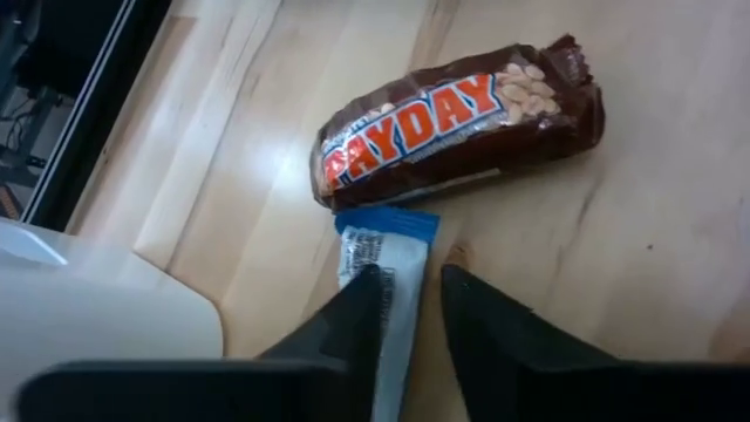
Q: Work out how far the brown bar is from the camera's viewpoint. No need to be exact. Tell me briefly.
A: About 10 cm.
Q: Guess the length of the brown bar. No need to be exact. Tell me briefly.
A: About 9 cm.
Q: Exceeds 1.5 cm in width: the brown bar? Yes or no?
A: yes
